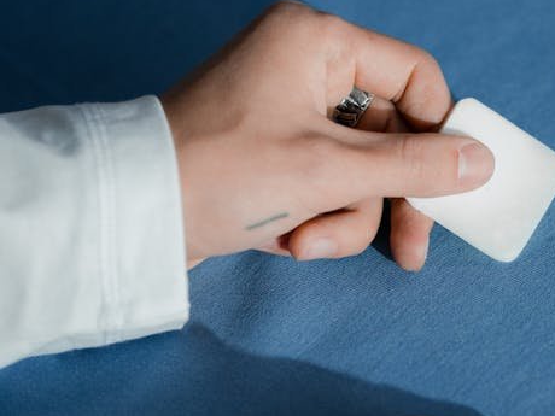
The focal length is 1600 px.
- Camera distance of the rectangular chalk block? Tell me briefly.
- It's about 64.3 cm away.
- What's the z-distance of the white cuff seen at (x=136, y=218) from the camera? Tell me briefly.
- 59.7 cm.
